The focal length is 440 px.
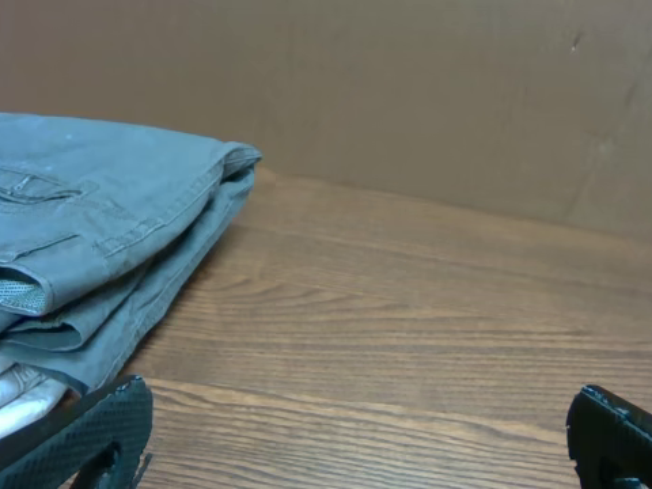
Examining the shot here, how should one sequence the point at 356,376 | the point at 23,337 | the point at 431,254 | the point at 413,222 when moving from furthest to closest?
the point at 413,222
the point at 431,254
the point at 356,376
the point at 23,337

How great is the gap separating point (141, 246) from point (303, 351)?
135mm

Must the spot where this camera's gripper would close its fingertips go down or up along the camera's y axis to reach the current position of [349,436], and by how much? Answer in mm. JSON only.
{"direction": "down", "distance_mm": 86}

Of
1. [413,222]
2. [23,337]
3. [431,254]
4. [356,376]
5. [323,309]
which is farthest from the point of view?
[413,222]

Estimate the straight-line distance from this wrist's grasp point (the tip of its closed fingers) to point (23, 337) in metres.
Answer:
0.209

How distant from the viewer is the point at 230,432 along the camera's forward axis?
266mm

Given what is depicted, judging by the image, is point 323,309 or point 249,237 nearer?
point 323,309

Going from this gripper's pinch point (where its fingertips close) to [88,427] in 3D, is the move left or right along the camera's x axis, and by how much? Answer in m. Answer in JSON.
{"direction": "left", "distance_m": 0.048}

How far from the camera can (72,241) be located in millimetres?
250

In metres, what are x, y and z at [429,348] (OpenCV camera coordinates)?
(0.086, 0.086, 0.357)

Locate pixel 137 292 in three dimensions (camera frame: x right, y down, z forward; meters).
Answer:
(-0.117, 0.030, 0.286)

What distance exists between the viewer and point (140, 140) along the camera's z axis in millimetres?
381

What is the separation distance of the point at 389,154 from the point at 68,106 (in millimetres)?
412

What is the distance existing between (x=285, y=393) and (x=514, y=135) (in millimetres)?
456

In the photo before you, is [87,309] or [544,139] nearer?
[87,309]

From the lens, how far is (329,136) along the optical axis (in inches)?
22.94

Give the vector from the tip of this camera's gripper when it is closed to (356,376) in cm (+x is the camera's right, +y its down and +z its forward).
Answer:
(1.5, 6.2, 22.4)

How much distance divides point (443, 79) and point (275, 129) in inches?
8.76

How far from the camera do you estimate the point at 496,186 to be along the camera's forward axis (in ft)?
1.994

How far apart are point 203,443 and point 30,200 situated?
208mm

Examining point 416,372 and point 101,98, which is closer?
point 416,372

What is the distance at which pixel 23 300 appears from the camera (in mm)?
215

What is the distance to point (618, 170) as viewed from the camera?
581mm

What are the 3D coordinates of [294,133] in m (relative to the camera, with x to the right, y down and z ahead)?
(-0.040, -0.145, 0.584)

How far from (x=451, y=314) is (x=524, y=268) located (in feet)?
0.524

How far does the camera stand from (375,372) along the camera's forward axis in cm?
32.4

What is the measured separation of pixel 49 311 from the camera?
0.724ft
